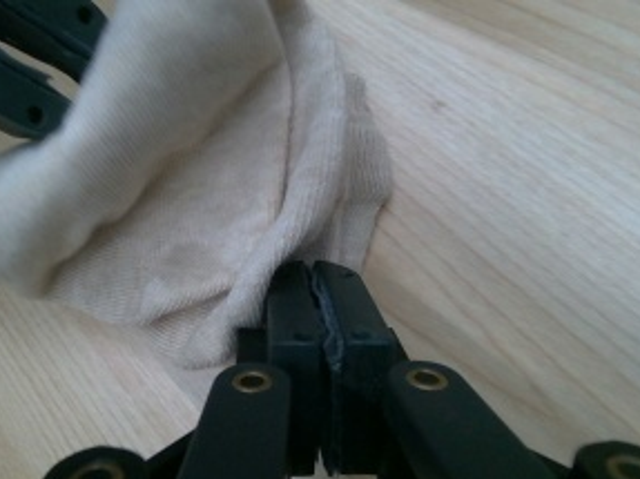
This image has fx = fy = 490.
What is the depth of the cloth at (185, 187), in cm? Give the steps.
True size ≈ 8.6 cm
Edges: (67, 305), (333, 42)
Size in the image = √((333 − 67)² + (305 − 42)²) = 374 px
Depth = focal length × true size / size in the image = 490 × 8.6 / 374 = 11.3 cm
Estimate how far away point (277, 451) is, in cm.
4.9
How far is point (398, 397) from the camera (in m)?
0.06
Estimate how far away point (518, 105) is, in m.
0.11
